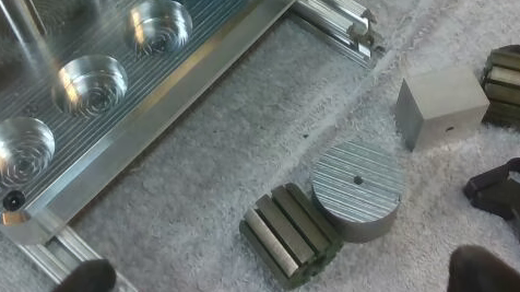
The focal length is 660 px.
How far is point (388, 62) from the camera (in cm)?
42.0
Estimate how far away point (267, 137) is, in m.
0.394
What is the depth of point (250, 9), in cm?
38.2
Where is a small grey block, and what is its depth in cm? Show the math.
Location: (441, 105)
Edges: (396, 117), (484, 95)
Apparent size = sqrt((484 - 396)**2 + (117 - 95)**2) = 91 px
Actual size ~ 5.1 cm
Distance from the camera = focal length * actual size / apparent size = 660 * 5.1 / 91 = 37.0 cm
